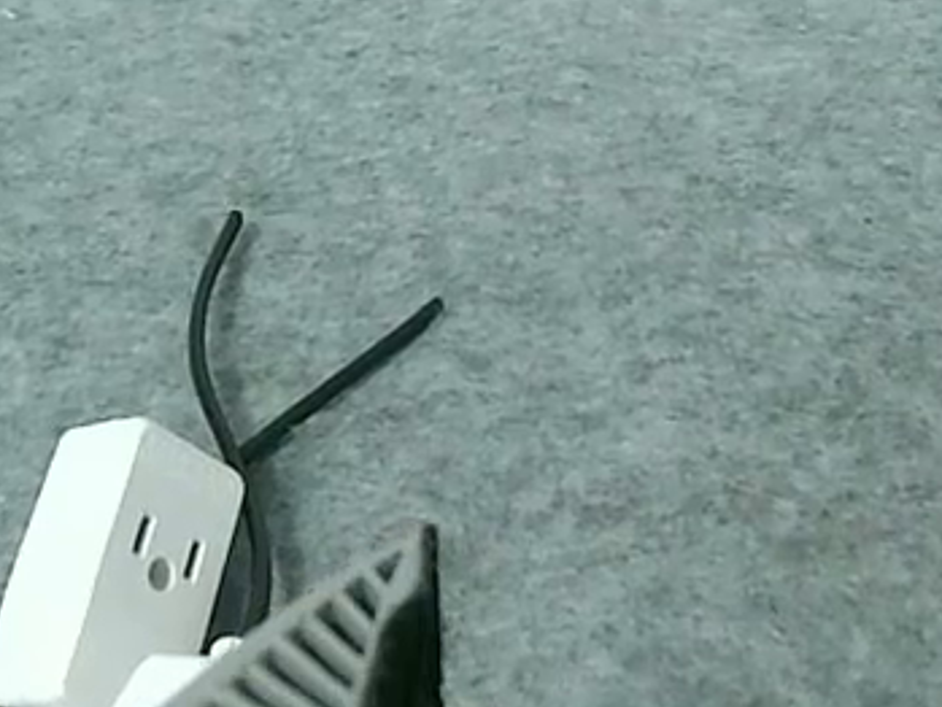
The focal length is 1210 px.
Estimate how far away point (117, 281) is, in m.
0.295
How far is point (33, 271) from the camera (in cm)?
29.9
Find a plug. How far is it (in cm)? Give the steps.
Pixel: (122, 554)
Edge pixels: (14, 565), (203, 628)
Apparent size = √((203 − 14)² + (628 − 565)²) = 199 px
Real size ≈ 3.2 cm
Depth = focal length × real size / apparent size = 1210 × 3.2 / 199 = 19.5 cm
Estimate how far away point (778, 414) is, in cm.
25.9
